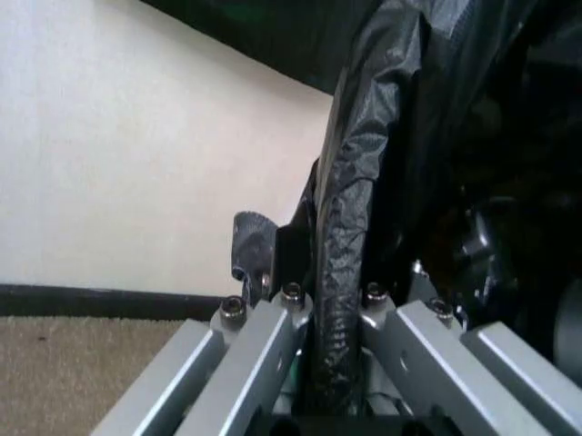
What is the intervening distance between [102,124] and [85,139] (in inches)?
1.02

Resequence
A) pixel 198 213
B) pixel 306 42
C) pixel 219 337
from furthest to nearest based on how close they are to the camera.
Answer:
1. pixel 198 213
2. pixel 306 42
3. pixel 219 337

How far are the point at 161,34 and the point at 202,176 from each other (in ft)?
0.488

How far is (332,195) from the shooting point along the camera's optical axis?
0.300ft

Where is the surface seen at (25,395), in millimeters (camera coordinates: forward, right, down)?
(396, -357, 178)

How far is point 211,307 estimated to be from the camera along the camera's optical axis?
22.51 inches

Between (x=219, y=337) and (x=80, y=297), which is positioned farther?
(x=80, y=297)

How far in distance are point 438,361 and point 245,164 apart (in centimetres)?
37.8

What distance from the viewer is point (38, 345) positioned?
433 millimetres

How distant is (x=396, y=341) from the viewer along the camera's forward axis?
0.271 feet

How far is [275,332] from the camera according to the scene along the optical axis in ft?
0.259

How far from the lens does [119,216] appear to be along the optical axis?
1.353 feet

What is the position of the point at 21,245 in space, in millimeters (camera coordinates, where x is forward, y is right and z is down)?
(394, -361, 26)

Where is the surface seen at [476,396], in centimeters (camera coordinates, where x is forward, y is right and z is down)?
(6.1, 3.9, 2.7)

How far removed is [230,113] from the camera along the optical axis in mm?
375

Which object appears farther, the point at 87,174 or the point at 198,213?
the point at 198,213

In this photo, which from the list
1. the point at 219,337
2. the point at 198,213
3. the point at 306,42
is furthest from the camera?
the point at 198,213

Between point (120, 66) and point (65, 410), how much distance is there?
35.8 cm

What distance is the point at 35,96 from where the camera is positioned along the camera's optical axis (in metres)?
0.306

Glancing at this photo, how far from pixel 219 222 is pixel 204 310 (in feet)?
0.560

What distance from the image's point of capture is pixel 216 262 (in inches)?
20.40

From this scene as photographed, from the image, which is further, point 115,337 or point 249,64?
point 115,337
